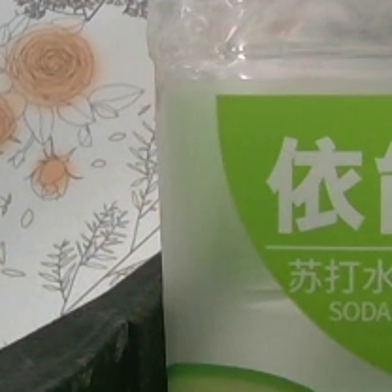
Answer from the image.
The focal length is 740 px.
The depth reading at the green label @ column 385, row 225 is 0.090 m.
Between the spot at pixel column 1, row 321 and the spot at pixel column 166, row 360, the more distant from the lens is the spot at pixel column 1, row 321.
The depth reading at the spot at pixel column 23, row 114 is 0.363 m.
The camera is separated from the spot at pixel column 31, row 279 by 0.345 m.
